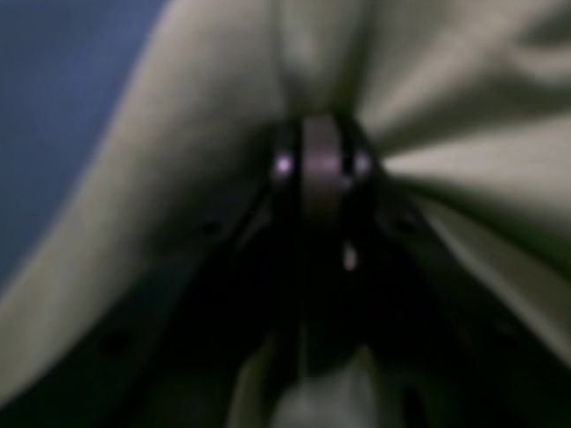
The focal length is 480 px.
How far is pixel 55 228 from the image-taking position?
121mm

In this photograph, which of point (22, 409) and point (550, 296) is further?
point (550, 296)

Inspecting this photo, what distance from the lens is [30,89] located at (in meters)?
0.125

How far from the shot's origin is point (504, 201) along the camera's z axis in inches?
4.40

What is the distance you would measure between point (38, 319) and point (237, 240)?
6.4 cm

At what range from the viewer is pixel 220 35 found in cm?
11.4

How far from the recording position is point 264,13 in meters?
0.114

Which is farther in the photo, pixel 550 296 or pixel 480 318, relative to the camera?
pixel 550 296

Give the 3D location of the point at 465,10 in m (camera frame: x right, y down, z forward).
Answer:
(0.048, -0.054, 0.121)

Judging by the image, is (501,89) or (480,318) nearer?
(480,318)

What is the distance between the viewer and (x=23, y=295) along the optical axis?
0.399ft

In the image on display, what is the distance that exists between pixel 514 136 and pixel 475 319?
0.068m

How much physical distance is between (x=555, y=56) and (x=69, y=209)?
133 mm

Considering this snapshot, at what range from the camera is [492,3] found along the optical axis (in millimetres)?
123

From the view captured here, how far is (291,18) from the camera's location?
11.4cm

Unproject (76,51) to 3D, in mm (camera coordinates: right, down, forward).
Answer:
(-53, -42, 123)

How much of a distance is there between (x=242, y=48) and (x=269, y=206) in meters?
0.044

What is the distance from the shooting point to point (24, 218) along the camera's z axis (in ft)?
0.403

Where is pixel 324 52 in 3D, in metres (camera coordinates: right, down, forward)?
(0.010, -0.040, 0.115)

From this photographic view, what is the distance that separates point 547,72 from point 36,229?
5.45 inches

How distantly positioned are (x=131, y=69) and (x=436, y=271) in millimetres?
89
